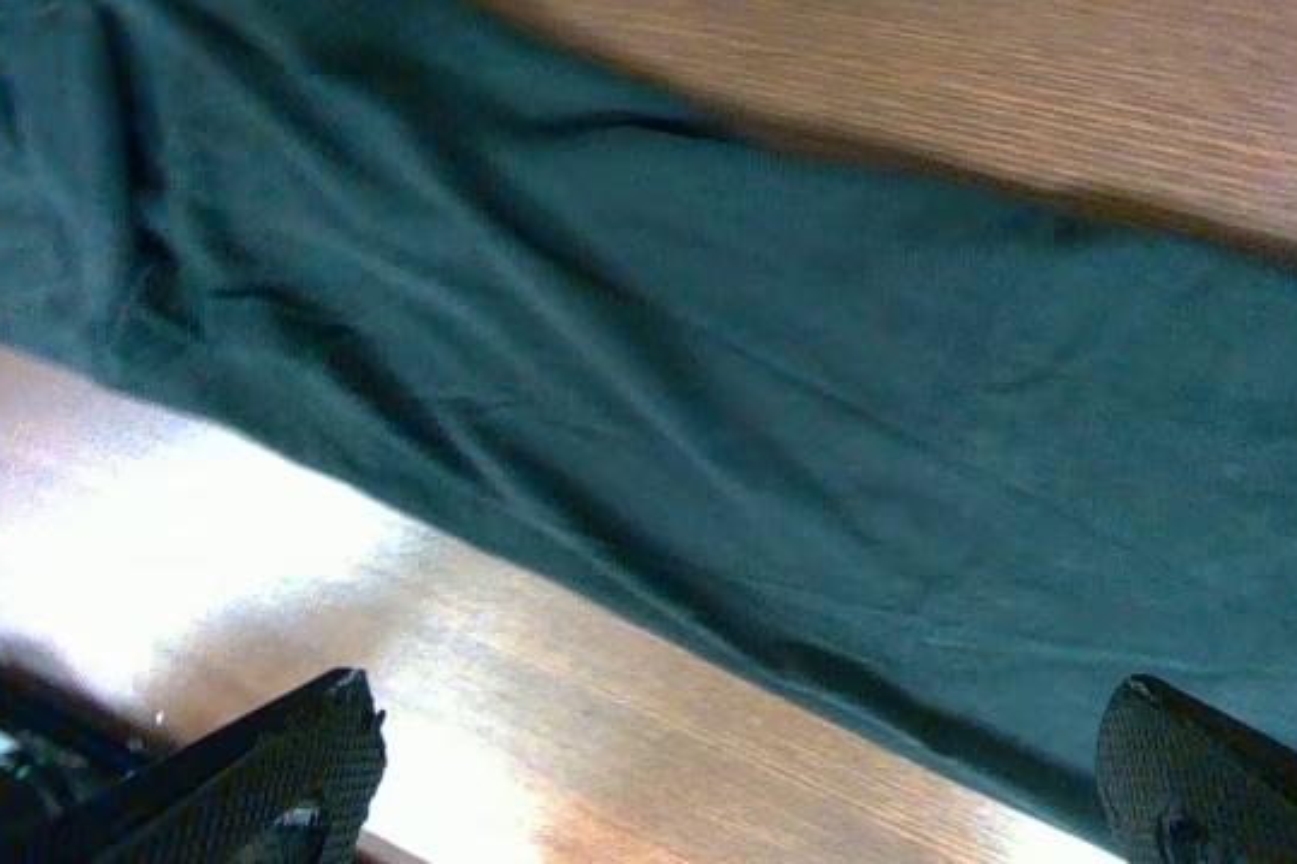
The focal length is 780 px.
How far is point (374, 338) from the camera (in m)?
0.304
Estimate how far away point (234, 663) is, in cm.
37.7
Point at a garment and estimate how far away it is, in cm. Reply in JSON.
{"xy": [819, 359], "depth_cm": 25.3}
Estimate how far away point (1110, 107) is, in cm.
21.8
